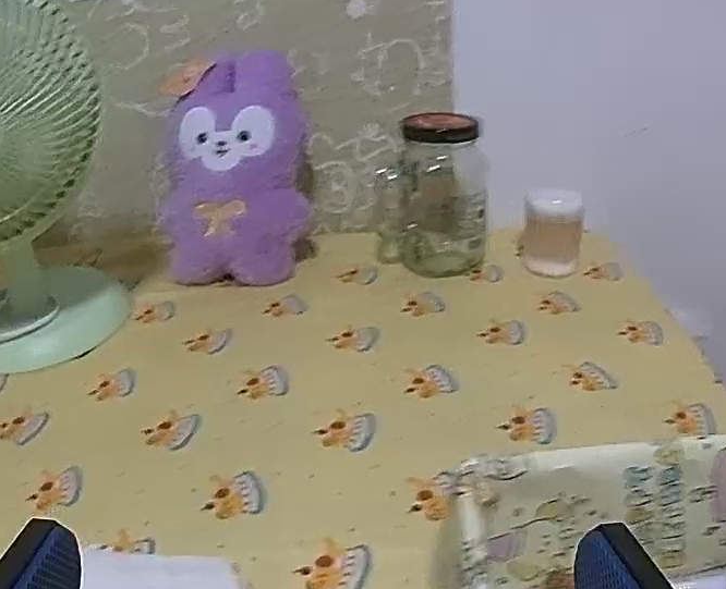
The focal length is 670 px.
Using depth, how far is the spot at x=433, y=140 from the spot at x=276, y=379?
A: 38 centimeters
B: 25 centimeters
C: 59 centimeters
B: 25 centimeters
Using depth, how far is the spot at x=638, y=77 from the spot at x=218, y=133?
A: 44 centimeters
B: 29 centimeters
A: 44 centimeters
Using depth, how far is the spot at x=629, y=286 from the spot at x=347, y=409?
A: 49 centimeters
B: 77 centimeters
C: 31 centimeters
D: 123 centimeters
C: 31 centimeters
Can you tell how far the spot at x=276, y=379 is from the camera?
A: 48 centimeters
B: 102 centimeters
A: 48 centimeters
